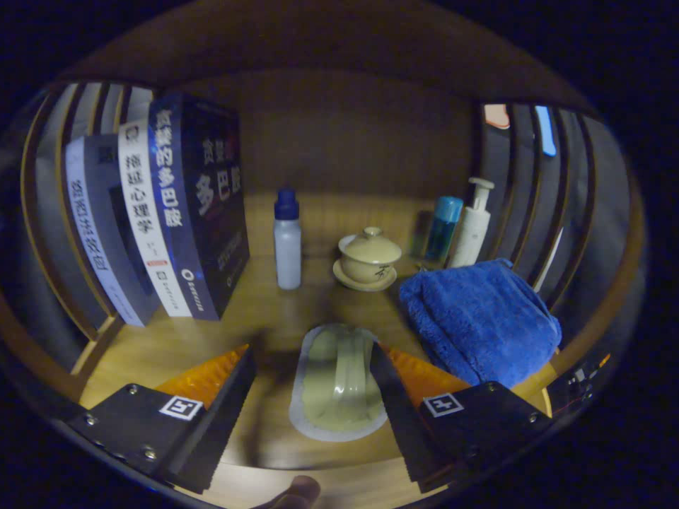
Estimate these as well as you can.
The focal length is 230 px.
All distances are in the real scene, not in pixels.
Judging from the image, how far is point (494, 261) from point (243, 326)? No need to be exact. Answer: 32 centimetres
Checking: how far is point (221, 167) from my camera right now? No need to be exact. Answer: 21 centimetres
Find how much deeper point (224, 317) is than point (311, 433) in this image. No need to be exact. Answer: 12 centimetres
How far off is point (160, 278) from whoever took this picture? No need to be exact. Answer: 18 centimetres
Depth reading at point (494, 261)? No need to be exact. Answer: 26 centimetres
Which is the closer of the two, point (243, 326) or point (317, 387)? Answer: point (317, 387)
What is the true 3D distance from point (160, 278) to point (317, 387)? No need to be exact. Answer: 19 centimetres
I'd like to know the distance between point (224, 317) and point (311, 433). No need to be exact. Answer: 17 centimetres
